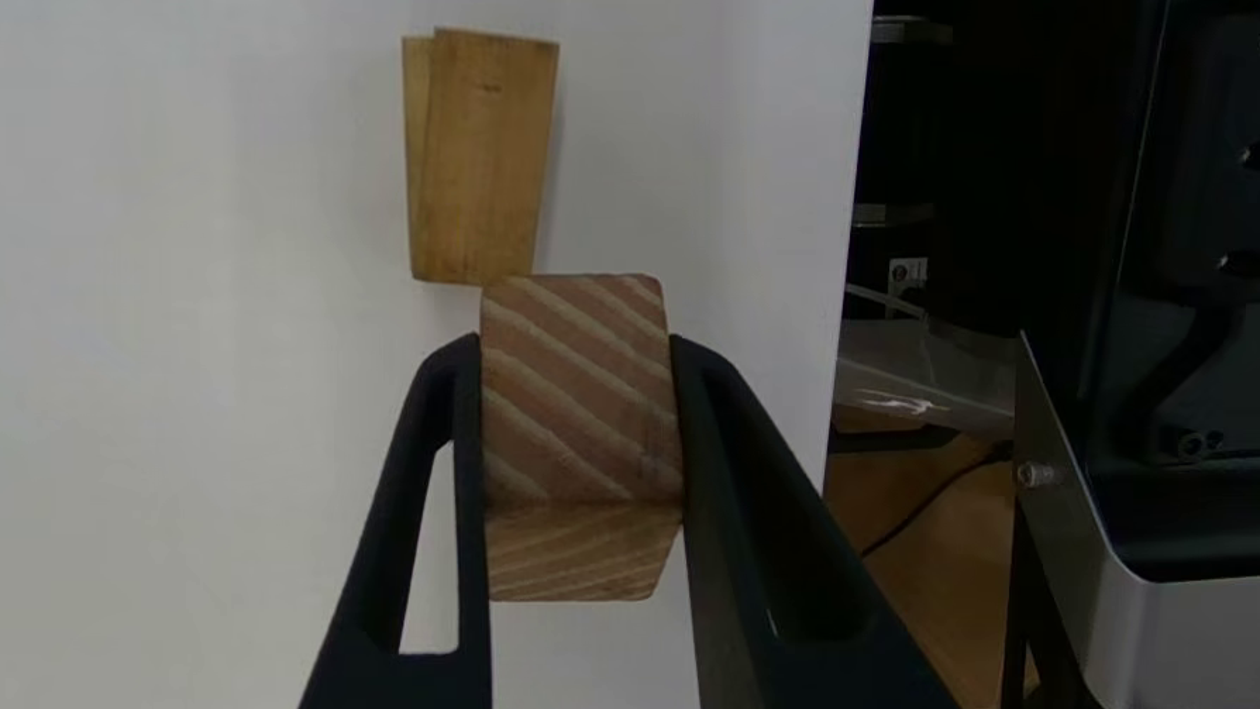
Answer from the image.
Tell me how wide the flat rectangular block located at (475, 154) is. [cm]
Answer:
Close to 3.6cm.
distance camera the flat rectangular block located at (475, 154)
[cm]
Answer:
Approximately 22.6cm.
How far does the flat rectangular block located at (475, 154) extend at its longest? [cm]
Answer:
6.1cm or so.
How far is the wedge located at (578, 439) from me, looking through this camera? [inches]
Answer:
Looks like 4.4in.
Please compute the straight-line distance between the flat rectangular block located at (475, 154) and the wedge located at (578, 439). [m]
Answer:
About 0.134m, straight-line.
